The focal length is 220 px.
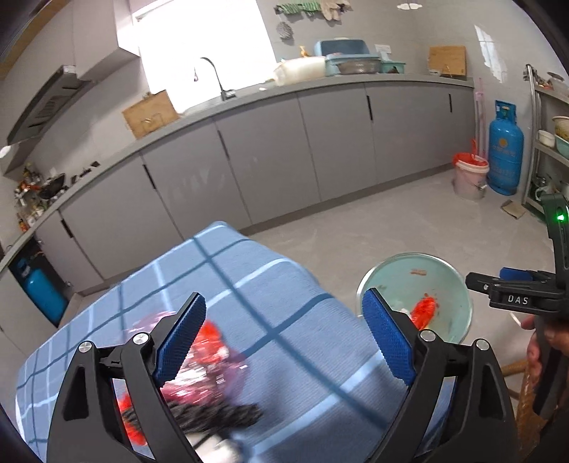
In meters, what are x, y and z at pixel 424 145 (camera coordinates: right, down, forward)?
(1.003, -0.616, 1.214)

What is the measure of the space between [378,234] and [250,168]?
2.461 feet

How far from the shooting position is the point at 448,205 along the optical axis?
106.5cm

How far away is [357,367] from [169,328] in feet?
0.597

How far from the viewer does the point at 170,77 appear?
115.9 cm

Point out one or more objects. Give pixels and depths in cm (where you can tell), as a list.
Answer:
- tablecloth (267, 285): 30.4 cm
- blue gas cylinder (505, 157)
- shiny pink-red wrapper (203, 363): 20.6 cm

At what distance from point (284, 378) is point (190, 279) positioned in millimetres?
245

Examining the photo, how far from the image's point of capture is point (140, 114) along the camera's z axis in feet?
3.567

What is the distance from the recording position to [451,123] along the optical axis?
3.739ft

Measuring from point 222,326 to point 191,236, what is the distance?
108.2 centimetres

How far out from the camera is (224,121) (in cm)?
94.8

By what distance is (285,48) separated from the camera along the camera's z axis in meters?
1.198

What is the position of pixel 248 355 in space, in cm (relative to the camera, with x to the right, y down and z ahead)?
(-3.8, 13.9, 22.3)

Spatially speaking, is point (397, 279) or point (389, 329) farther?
point (397, 279)

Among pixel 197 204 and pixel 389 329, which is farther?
pixel 197 204

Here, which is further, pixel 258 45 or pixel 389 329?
pixel 258 45

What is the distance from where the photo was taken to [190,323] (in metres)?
0.089

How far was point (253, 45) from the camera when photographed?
3.802ft
